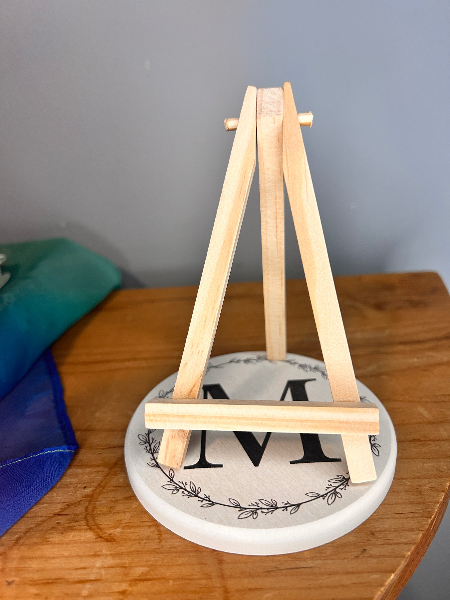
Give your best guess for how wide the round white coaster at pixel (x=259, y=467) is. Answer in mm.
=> Approx. 100 mm.
